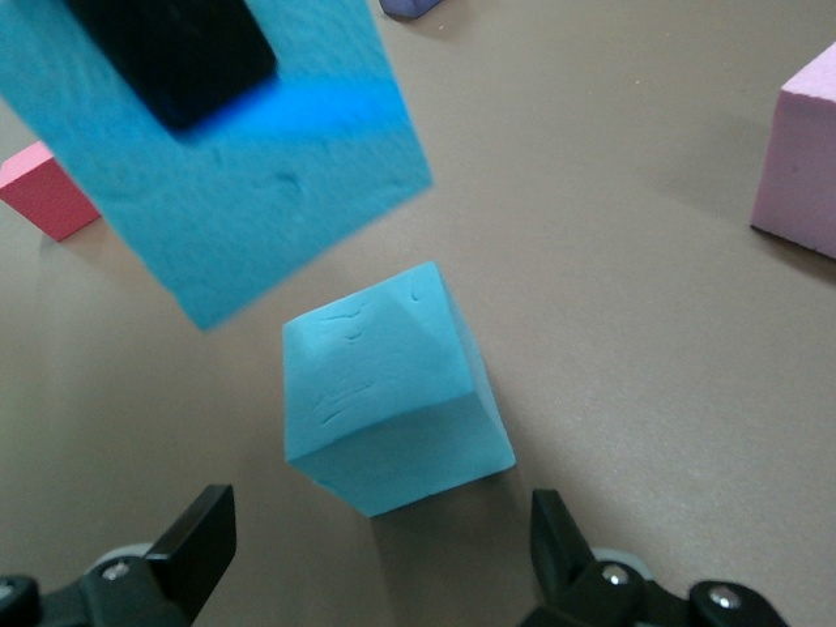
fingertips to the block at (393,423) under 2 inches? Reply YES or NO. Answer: YES
